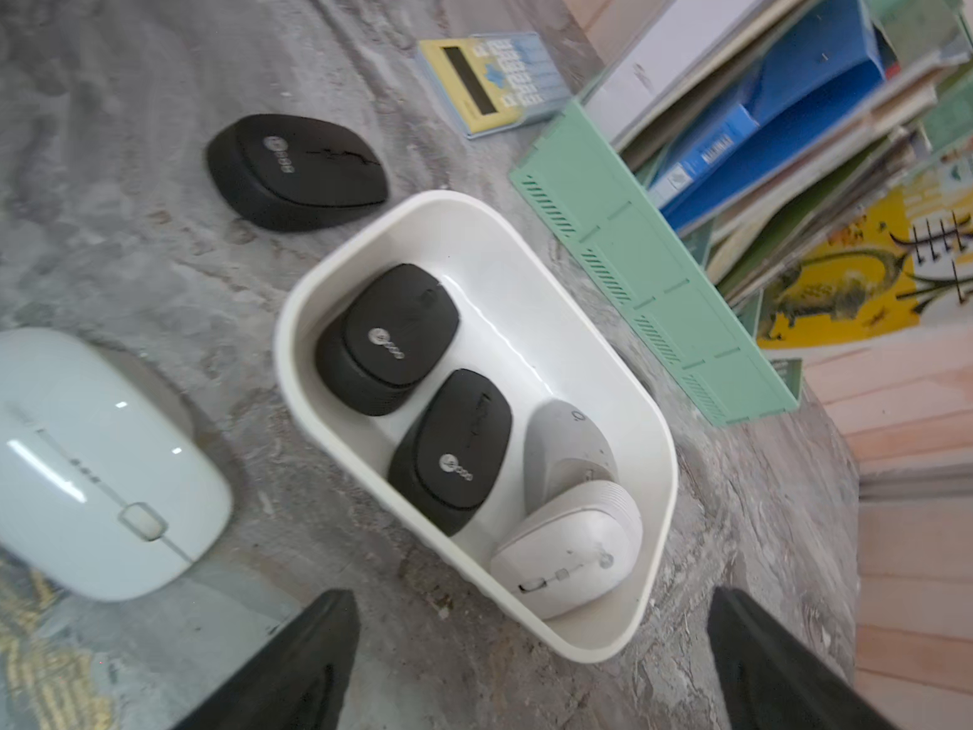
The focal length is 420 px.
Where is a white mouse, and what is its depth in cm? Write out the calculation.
Location: (571, 550)
Endpoints: (542, 507), (602, 594)
Size in pixels = sqrt((602 - 542)^2 + (594 - 507)^2) = 106 px
Real size: about 6.0 cm
Depth = focal length * real size / size in pixels = 420 * 6.0 / 106 = 23.8 cm
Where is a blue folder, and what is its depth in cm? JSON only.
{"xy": [822, 69], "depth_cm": 27.0}
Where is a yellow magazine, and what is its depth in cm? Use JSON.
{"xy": [935, 259], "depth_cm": 36.7}
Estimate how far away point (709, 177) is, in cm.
34.5
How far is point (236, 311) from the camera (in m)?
0.224
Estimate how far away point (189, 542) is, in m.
0.177
